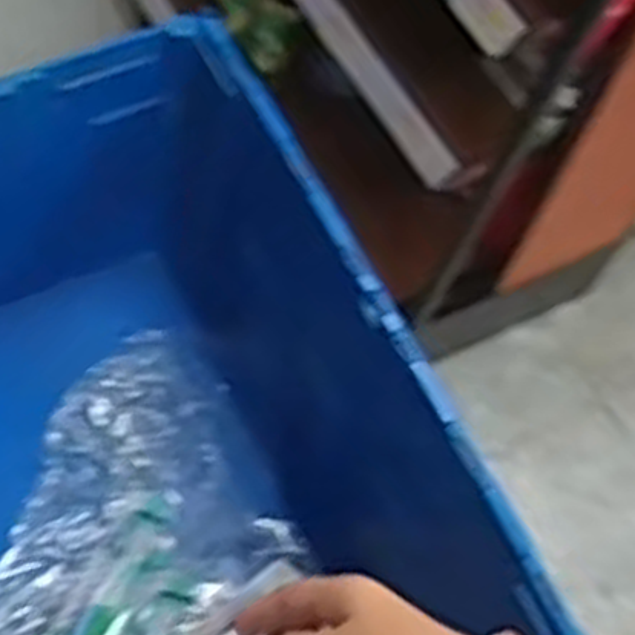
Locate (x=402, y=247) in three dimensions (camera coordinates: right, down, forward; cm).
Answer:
(10.3, -8.7, 156.0)

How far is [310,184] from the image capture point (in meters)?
0.927

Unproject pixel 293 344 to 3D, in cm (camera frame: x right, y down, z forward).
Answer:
(-2.0, 2.2, 100.8)

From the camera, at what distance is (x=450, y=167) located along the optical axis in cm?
133.7

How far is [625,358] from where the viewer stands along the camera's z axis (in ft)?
5.742

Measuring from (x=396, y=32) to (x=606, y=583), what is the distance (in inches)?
29.15

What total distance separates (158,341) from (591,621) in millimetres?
762

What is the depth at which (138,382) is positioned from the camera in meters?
1.080

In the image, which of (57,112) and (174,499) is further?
(174,499)

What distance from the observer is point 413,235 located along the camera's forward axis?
154.9cm

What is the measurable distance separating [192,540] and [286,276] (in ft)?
0.853

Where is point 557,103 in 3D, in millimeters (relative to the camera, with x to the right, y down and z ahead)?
(242, -218, 1305)

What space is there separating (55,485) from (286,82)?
748mm

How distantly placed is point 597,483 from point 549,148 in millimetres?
497

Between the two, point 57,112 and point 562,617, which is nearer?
point 562,617

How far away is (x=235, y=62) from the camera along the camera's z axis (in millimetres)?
950

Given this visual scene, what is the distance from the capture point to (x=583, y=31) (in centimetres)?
118.9

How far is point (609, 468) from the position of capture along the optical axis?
167.2 cm

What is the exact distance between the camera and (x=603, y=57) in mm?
1233

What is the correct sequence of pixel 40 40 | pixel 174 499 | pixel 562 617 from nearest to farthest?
pixel 562 617
pixel 174 499
pixel 40 40

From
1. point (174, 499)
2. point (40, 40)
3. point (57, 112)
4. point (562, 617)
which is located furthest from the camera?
point (40, 40)

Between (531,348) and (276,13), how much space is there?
571 millimetres

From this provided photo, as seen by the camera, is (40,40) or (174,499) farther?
(40,40)
